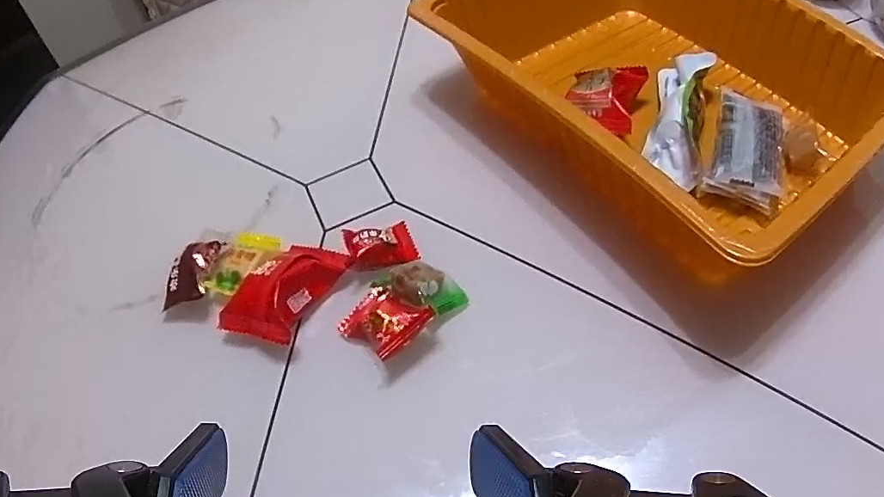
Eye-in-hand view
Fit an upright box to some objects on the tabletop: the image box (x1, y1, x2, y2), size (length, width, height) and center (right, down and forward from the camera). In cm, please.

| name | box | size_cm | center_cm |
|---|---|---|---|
| green candy packet | [372, 261, 469, 316] | [4.2, 2.2, 2.3] | [-1.0, 2.3, 32.5] |

